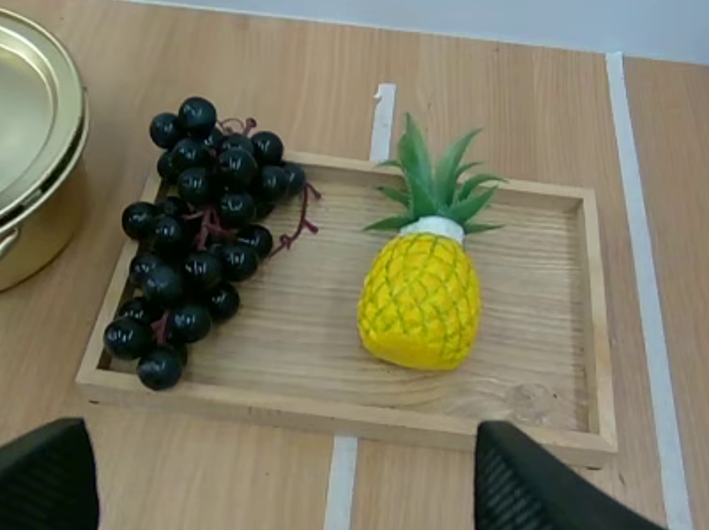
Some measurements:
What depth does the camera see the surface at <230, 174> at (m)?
0.352
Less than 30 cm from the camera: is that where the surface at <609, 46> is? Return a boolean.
false
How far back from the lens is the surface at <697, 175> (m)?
0.443
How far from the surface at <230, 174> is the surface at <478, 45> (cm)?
24.1
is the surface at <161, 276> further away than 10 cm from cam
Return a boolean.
true
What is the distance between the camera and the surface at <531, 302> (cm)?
37.9
